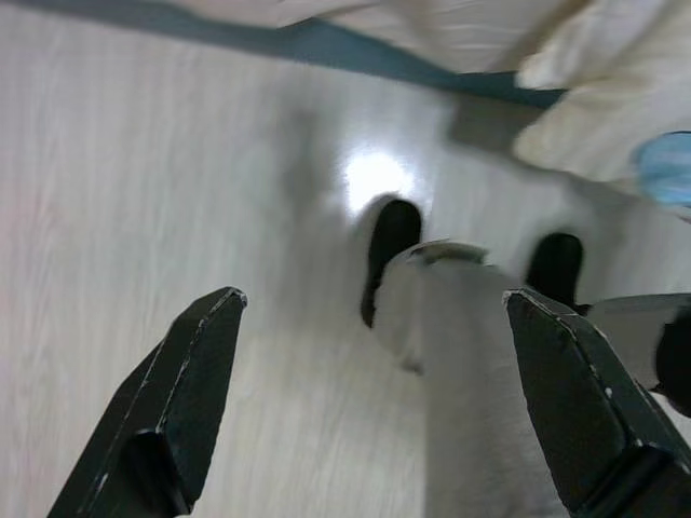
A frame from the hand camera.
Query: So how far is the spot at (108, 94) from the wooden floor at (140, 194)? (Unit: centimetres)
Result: Approximately 13.9 cm
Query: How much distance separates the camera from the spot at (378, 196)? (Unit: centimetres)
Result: Approximately 62.4 cm
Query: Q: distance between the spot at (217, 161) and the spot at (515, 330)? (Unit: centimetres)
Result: Approximately 57.2 cm
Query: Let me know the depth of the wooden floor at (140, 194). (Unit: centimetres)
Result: Approximately 62.2 cm
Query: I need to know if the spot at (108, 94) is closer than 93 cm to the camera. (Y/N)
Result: Y
